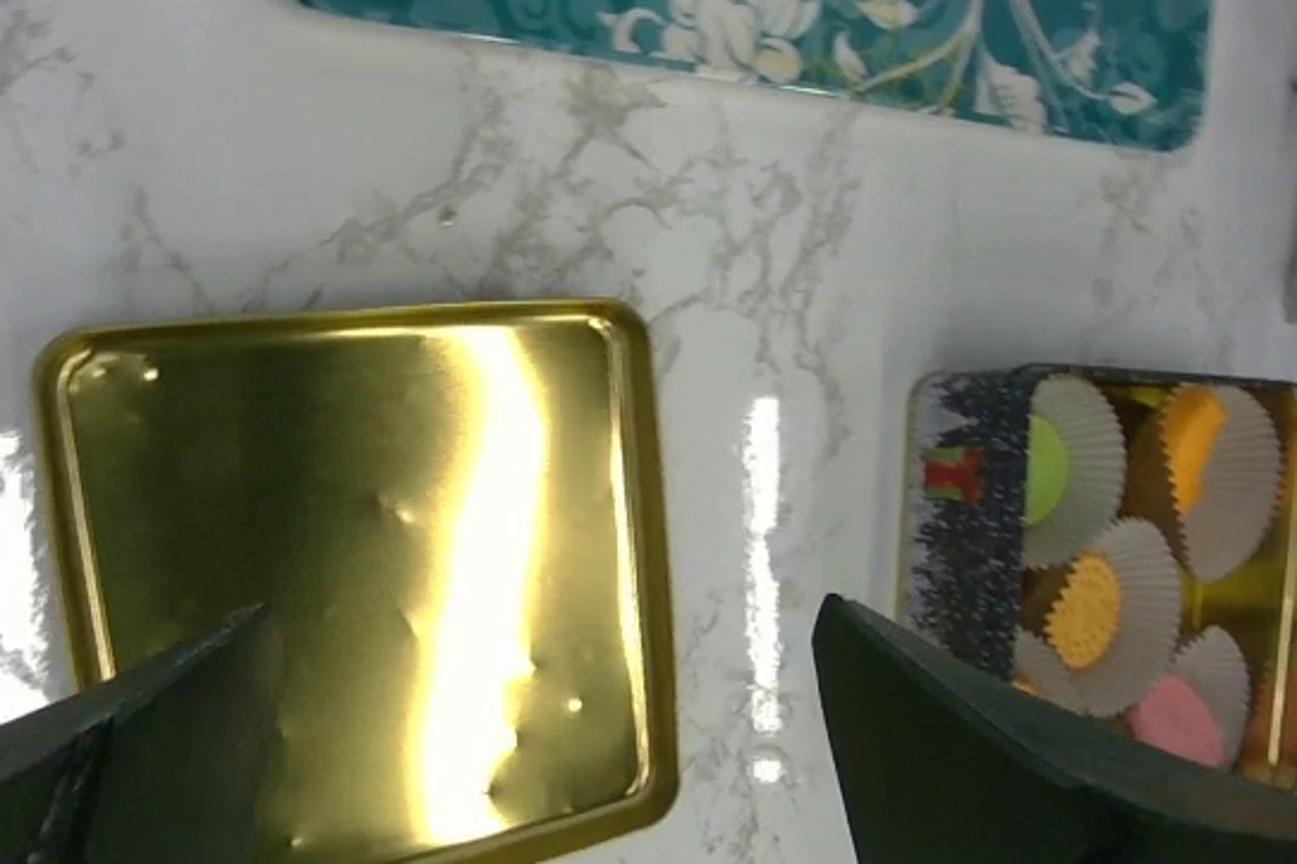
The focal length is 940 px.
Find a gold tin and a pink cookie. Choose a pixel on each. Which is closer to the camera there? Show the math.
Gold tin: pixel (431, 482), depth ≈ 28.6 cm
Pink cookie: pixel (1171, 721), depth ≈ 38.7 cm
Compare the depths: 28.6 < 38.7
Closer to the camera: gold tin
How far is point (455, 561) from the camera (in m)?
0.291
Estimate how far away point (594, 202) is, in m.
0.301
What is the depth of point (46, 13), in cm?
23.9
